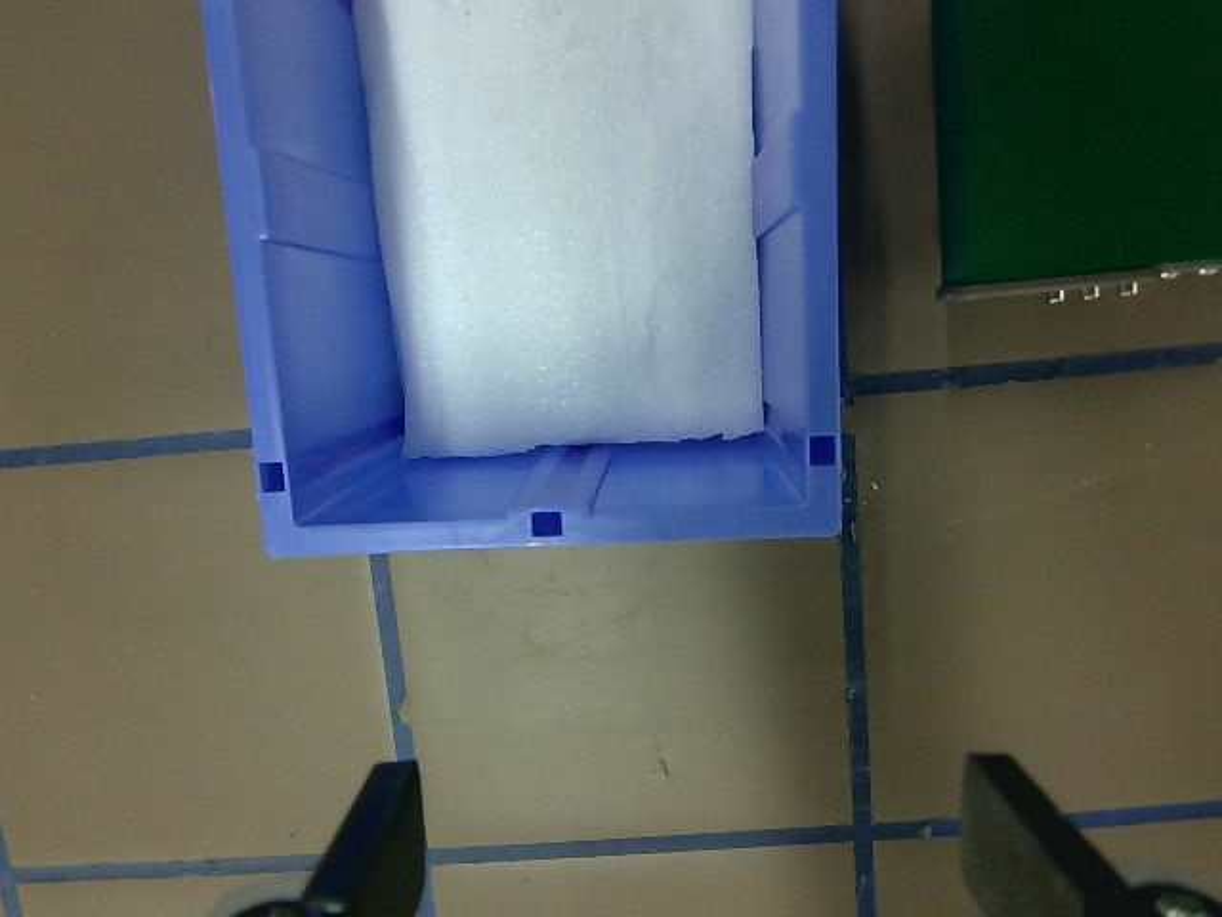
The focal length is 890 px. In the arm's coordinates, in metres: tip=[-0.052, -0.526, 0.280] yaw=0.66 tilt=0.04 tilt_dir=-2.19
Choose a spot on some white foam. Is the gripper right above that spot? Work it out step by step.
White foam: at (562, 142)
Spot straight below the gripper: (667, 504)
Gap right in the picture ~ -0.045 m
Gap up in the picture ~ 0.168 m
Picture right, in the arm's axes = (cos(yaw), sin(yaw)) = (cos(0.66), sin(0.66)) = (0.790, 0.613)
Picture up, in the arm's axes = (-sin(yaw), cos(yaw)) = (-0.613, 0.790)
Move = gap right * picture right + gap up * picture up = -0.045 * (0.790, 0.613) + 0.168 * (-0.613, 0.790) = (-0.139, 0.105) m
New position = tip + move = (-0.052, -0.526) + (-0.139, 0.105) = (-0.191, -0.421) m
Distance to move = sqrt((-0.139)**2 + 0.105**2) = 0.174 m
Lined up (within 0.02 m)? 0.174 >= 0.02, so no
